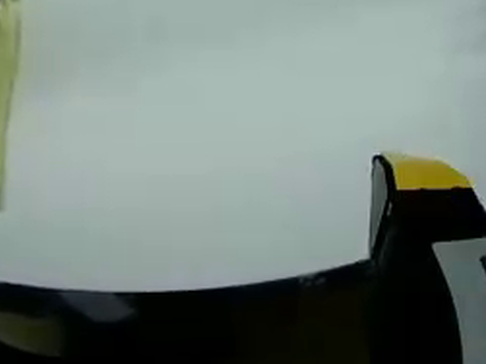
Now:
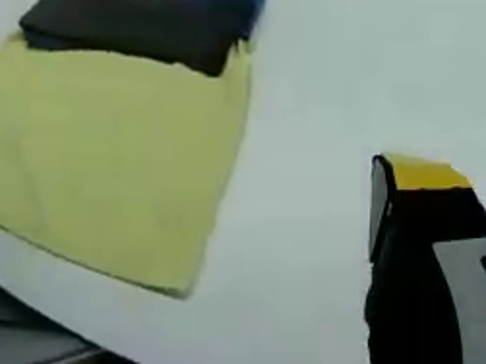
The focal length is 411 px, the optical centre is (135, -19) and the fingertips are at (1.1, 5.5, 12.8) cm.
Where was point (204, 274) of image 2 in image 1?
[7, 188]
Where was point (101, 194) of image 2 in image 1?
out of view
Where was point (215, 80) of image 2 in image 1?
out of view
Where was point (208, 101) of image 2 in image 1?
out of view
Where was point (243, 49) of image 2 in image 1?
out of view
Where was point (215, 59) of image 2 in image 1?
out of view
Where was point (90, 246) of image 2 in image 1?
out of view
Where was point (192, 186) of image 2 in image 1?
out of view
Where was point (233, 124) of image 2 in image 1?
[8, 63]
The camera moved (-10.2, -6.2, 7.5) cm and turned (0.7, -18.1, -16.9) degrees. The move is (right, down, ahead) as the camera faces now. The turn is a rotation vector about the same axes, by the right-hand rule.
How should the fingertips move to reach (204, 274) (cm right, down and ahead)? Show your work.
Same point in image 1: (7, 188)
Lens distortion: too large to triangulate
Estimated depth ≈ 23.2 cm
Right of the camera ≈ 4.8 cm
Down from the camera ≈ 20.6 cm
Offset = (right, down, depth) - fingertips = (4.8, 20.6, 23.2) - (1.1, 5.5, 12.8) = (3.7, 15.1, 10.4) cm
If I closed now, would that point be between the fingertips? no
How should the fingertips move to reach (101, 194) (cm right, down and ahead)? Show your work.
Same point in image 1: out of view, so can't triangulate
Estimated depth ≈ 31.6 cm
Right of the camera ≈ -2.9 cm
Down from the camera ≈ 18.2 cm
Offset = (right, down, depth) - fingertips = (-2.9, 18.2, 31.6) - (1.1, 5.5, 12.8) = (-4.0, 12.7, 18.8) cm
If I closed now, would that point be between the fingertips? no
